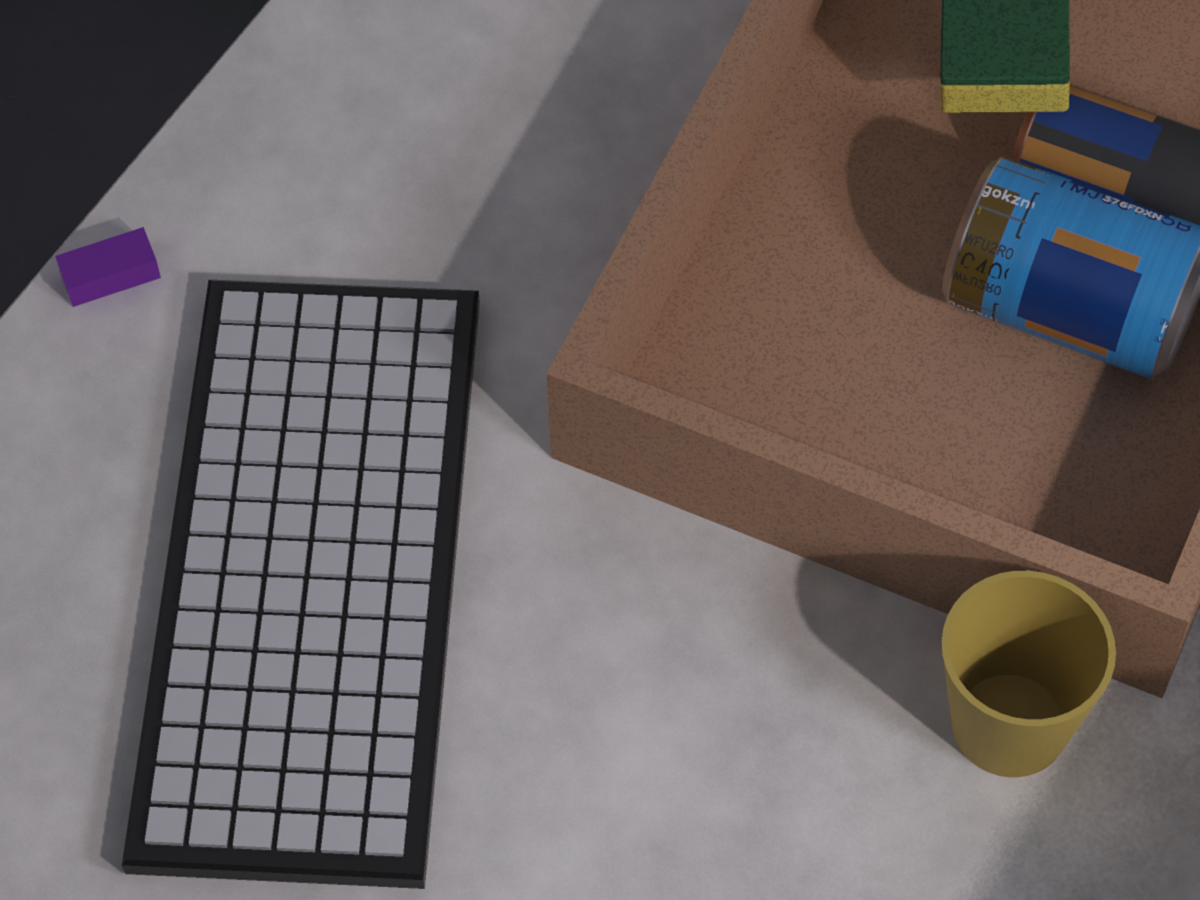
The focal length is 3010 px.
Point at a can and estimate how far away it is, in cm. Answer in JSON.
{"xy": [1075, 267], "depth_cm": 136.6}
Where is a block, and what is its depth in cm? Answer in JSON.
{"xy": [108, 266], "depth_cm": 144.0}
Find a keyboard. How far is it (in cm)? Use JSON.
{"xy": [308, 588], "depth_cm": 134.9}
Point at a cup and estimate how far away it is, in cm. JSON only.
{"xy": [1023, 669], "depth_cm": 133.2}
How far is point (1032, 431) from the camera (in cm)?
140.1
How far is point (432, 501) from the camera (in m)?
1.37
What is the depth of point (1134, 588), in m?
1.28
